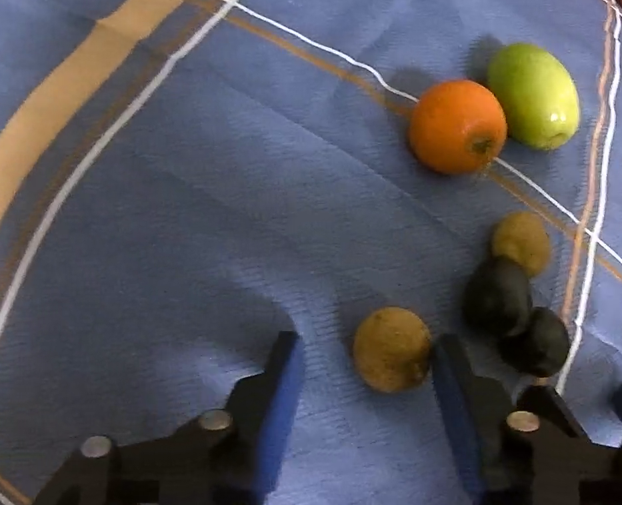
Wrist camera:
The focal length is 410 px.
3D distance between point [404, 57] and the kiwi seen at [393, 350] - 0.123 meters
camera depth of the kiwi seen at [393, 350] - 0.113 meters
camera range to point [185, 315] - 0.124 meters
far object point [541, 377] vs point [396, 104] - point [396, 104]
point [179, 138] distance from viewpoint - 0.136 meters
